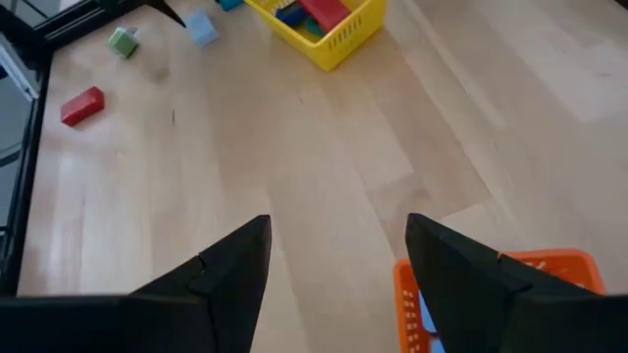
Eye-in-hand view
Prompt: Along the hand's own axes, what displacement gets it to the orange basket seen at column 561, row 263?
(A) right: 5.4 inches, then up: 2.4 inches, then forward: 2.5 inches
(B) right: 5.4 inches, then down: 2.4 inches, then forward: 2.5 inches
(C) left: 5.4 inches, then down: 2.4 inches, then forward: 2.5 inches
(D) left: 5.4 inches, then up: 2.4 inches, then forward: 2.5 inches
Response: B

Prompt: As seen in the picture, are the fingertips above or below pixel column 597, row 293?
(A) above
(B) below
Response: A

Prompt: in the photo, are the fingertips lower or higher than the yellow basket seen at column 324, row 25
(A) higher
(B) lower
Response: B

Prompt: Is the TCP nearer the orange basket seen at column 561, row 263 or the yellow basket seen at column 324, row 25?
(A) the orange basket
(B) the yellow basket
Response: A

